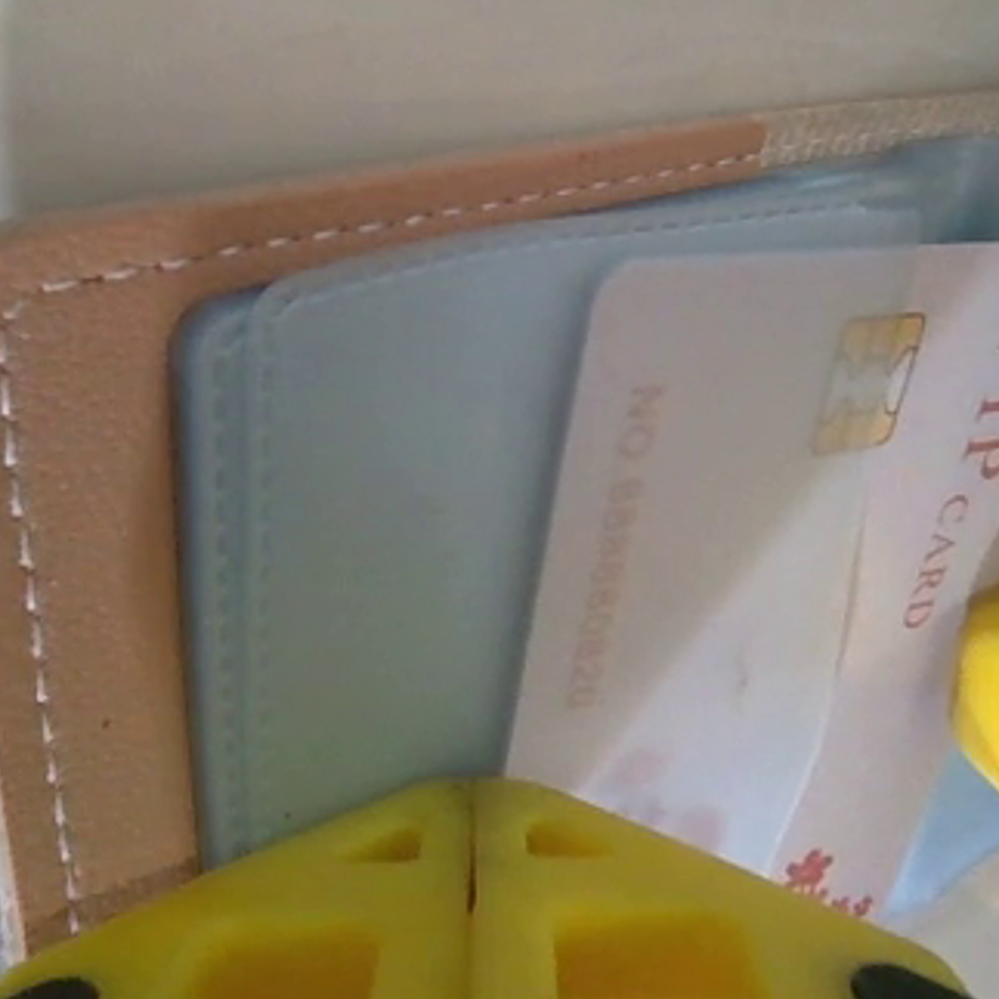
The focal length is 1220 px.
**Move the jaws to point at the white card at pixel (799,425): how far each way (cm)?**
2.5 to the right, 2.9 up

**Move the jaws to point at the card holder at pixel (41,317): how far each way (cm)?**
2.1 to the left, 5.0 up

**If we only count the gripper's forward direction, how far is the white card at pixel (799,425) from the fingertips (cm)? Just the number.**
1.5

